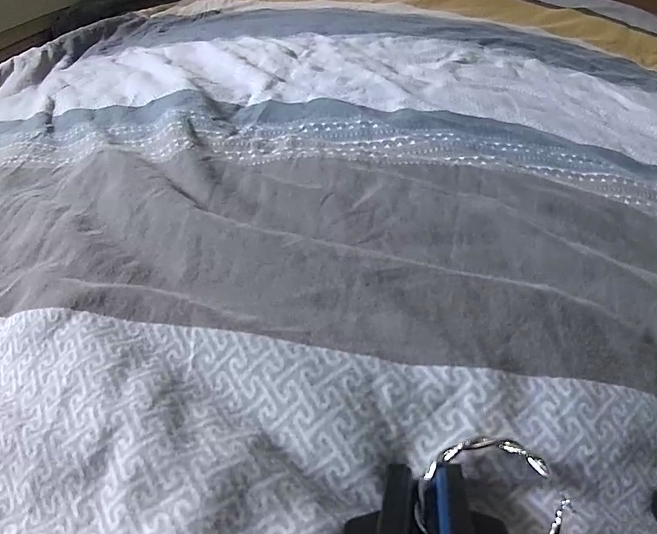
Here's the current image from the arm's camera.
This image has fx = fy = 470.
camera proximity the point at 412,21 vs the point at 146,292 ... the point at 146,292
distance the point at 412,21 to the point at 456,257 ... 728 mm
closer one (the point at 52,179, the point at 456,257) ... the point at 456,257
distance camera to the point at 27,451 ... 109 mm
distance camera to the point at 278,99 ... 358 mm
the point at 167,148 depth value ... 280 mm
